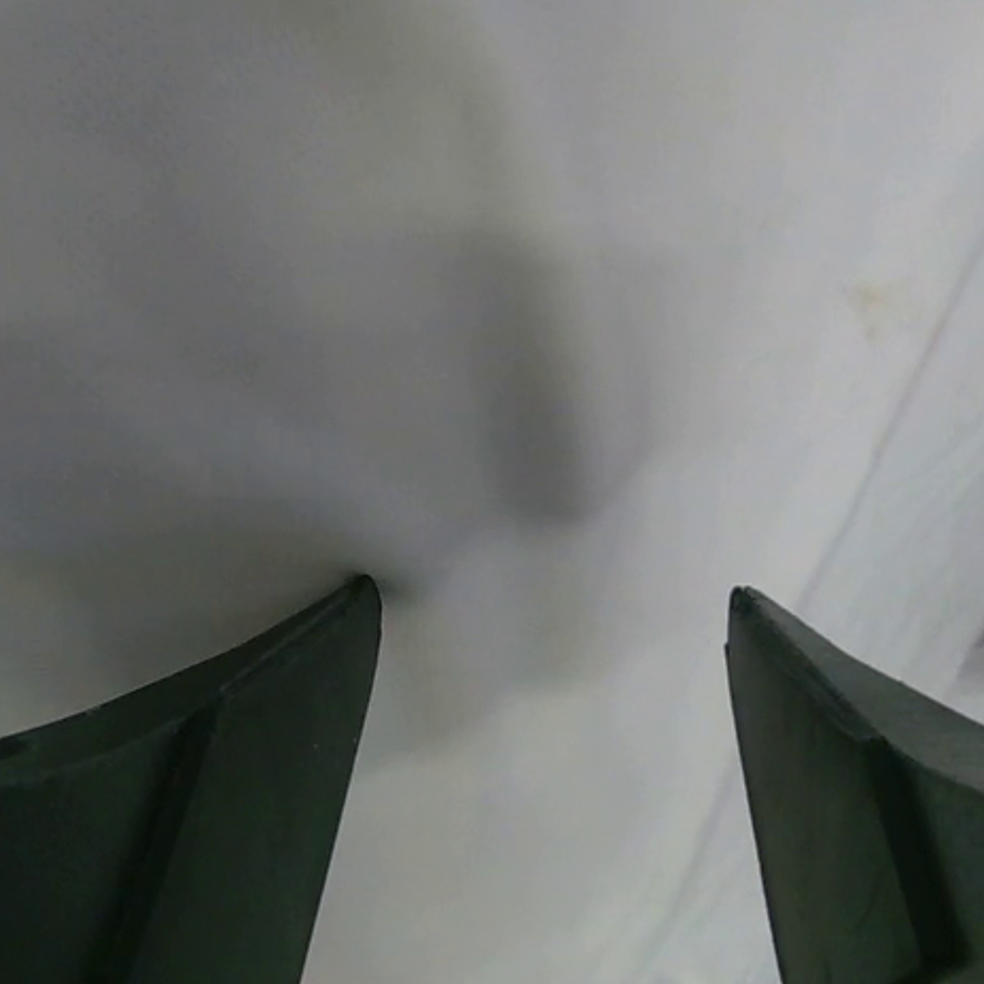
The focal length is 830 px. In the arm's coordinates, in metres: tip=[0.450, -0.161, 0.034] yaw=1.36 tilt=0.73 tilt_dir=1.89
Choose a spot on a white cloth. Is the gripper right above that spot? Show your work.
White cloth: pixel (567, 312)
Where the gripper would land: (483, 547)
Offset right in the image ≈ 0.019 m
Offset up in the image ≈ 0.044 m
Image right, in the arm's axes = (cos(yaw), sin(yaw)) = (cos(1.36), sin(1.36)) = (0.209, 0.978)
Image up, in the arm's axes = (-sin(yaw), cos(yaw)) = (-0.978, 0.209)
Move = offset right × image right + offset up × image up = 0.019 × (0.209, 0.978) + 0.044 × (-0.978, 0.209) = (-0.039, 0.028) m
New position = tip + move = (0.450, -0.161) + (-0.039, 0.028) = (0.411, -0.133) m
Length of the move = √((-0.039)² + 0.028²) = 0.048 m
Lined up (within 0.02 m)? 0.048 ≥ 0.02, so no
